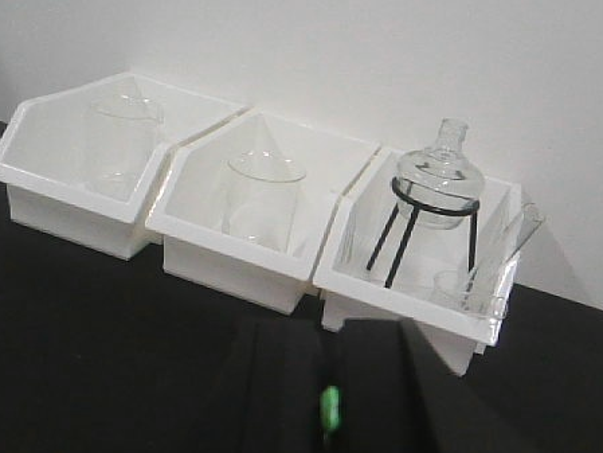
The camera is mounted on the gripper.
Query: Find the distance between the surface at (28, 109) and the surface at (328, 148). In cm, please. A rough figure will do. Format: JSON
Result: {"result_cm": 31}
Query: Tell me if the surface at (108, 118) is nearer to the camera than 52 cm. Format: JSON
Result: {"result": false}
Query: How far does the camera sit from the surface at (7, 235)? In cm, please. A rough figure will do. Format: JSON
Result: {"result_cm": 63}
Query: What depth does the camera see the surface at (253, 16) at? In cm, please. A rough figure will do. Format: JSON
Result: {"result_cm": 72}
